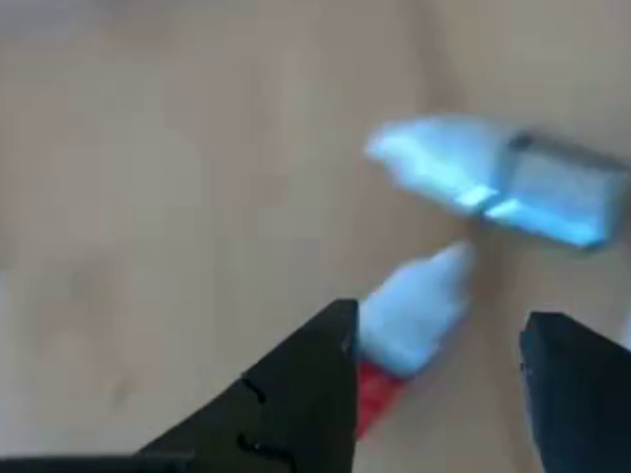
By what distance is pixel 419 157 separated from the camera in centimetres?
11.8

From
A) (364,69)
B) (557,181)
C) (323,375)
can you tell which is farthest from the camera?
(364,69)

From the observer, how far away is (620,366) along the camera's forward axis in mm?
78

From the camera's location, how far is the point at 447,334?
0.133 meters

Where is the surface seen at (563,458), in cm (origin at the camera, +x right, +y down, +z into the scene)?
(3.5, 3.1, 8.6)

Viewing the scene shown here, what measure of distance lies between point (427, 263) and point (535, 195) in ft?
0.091

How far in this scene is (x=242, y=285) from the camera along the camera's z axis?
0.474ft

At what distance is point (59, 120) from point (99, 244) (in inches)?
1.19

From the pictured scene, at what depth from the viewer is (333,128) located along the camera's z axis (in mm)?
139

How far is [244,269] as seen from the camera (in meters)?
0.144

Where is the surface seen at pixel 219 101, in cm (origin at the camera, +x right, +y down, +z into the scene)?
(-2.1, -3.0, 14.5)

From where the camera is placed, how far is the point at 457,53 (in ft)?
0.435

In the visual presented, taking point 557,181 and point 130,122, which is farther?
point 130,122

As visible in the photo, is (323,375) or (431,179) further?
(431,179)

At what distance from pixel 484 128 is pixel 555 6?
0.030 m

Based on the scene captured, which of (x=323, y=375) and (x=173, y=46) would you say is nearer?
(x=323, y=375)

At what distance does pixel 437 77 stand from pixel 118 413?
10.4cm

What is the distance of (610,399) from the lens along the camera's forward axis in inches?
2.83

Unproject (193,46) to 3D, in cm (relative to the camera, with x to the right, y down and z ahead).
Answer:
(-2.7, -4.3, 14.6)

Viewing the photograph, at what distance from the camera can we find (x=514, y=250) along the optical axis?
13.1cm

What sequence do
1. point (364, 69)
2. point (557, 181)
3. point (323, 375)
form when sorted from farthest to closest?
1. point (364, 69)
2. point (557, 181)
3. point (323, 375)

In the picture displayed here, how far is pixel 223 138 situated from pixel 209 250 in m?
0.025

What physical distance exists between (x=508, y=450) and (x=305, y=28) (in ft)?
0.332
